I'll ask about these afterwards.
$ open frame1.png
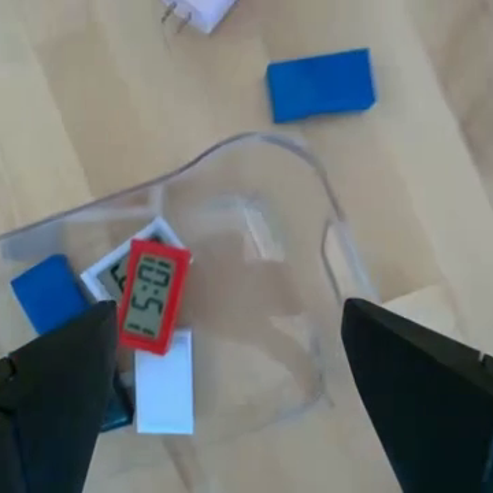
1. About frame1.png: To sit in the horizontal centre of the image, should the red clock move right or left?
Right.
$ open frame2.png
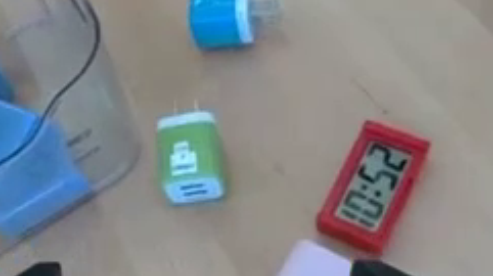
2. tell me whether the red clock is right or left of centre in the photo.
Right.
